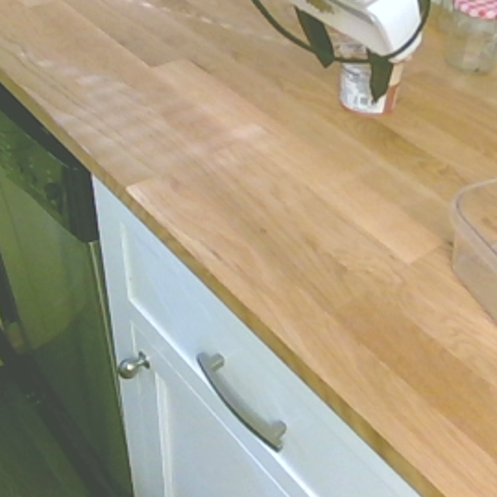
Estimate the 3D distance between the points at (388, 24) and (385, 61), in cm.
9.5
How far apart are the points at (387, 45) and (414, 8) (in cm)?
4.3
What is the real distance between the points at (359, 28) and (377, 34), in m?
0.027
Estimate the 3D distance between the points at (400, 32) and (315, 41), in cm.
16.9
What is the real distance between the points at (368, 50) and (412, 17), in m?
0.078
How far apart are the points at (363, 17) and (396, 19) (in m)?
0.042
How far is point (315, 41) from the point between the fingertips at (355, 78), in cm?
6.2
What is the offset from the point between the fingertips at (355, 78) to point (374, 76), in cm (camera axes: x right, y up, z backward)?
1.8, -0.7, 6.3
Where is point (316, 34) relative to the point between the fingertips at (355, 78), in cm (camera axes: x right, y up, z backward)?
-4.4, 4.5, 2.5
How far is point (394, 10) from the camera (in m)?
0.653
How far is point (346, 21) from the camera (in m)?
0.714
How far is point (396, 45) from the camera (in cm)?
67.4
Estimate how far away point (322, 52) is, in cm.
82.8
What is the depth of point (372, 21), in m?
0.682
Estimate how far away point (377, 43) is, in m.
0.697
